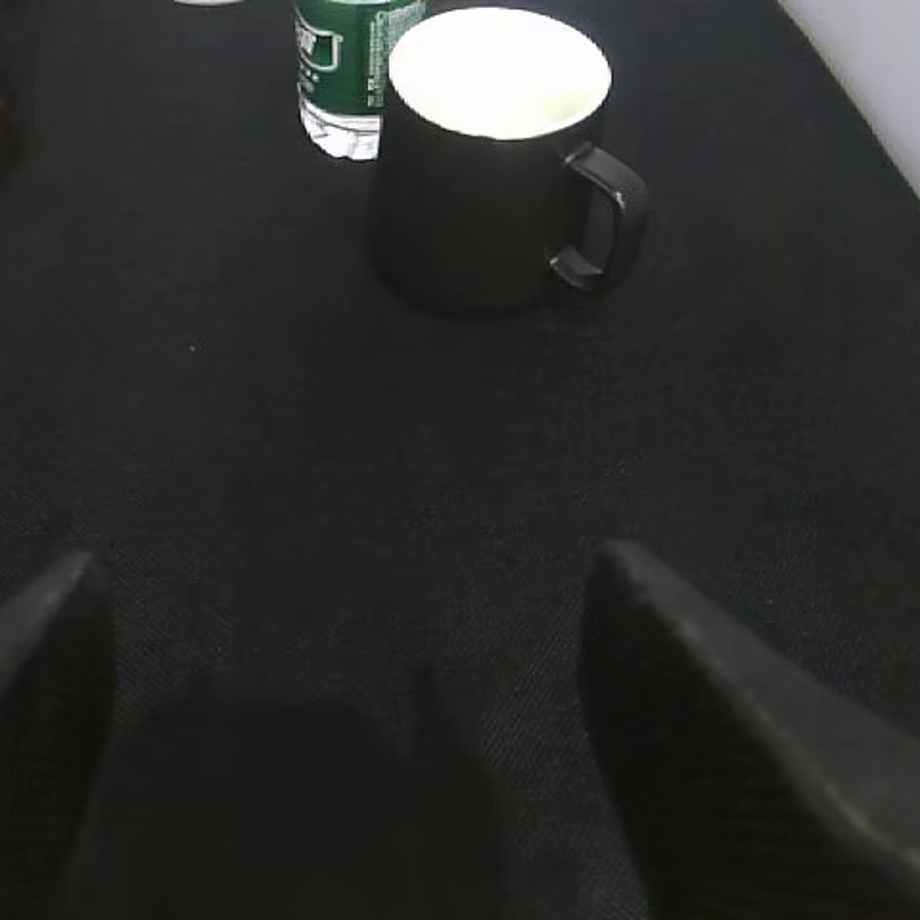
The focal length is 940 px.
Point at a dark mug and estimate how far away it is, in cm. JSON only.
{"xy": [493, 163], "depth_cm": 30.4}
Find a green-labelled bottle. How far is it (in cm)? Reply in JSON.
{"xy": [349, 68], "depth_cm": 38.0}
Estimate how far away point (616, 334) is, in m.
0.35
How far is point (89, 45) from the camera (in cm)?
45.9
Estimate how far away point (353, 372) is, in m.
0.34
